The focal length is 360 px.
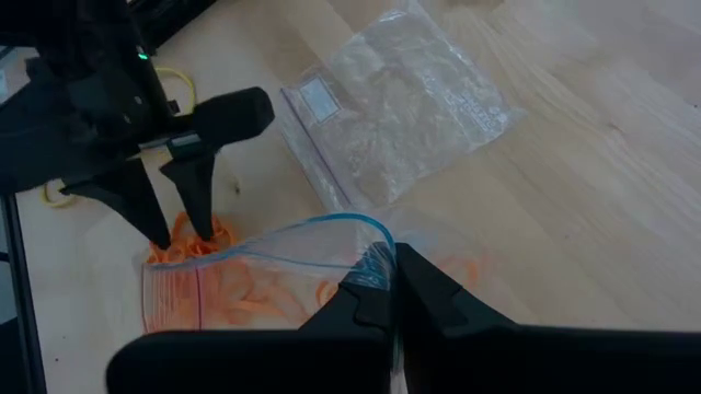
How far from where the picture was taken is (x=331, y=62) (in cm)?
34.1

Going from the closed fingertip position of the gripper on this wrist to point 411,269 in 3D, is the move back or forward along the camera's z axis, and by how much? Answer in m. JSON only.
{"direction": "back", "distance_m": 0.028}

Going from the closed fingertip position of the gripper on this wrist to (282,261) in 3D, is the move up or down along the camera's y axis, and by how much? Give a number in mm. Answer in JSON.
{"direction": "down", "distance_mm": 32}

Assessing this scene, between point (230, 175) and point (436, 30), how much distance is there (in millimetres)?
232

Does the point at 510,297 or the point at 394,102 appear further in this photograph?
the point at 394,102

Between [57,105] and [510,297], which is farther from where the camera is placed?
[510,297]

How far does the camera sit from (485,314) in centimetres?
6.1

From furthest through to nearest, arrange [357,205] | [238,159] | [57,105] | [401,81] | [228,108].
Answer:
[238,159], [401,81], [357,205], [228,108], [57,105]

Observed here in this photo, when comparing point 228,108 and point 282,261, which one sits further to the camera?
point 282,261

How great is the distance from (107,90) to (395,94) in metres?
0.210

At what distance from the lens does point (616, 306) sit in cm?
21.5

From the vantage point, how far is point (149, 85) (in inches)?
8.88

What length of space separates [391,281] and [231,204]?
0.270 metres

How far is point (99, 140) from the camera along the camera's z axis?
184 millimetres

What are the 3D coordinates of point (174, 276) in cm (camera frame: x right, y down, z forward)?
(-15.8, 6.9, 31.3)

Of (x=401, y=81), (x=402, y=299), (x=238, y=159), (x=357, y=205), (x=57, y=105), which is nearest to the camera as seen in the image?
(x=402, y=299)

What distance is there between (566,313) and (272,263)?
0.213m

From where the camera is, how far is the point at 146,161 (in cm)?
37.1

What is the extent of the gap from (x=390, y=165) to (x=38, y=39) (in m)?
0.233

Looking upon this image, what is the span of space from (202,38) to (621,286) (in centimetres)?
46.0

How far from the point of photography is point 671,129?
0.237m

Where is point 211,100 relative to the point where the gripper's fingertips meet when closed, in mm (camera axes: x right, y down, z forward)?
(-97, -80, 109)

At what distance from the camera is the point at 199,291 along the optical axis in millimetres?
300

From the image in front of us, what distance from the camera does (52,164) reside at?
197mm

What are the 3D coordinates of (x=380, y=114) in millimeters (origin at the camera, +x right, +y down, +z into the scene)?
(25, -73, 307)

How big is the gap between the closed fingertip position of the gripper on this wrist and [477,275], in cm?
15.8

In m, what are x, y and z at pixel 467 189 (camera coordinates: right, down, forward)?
(0.086, -0.007, 0.264)
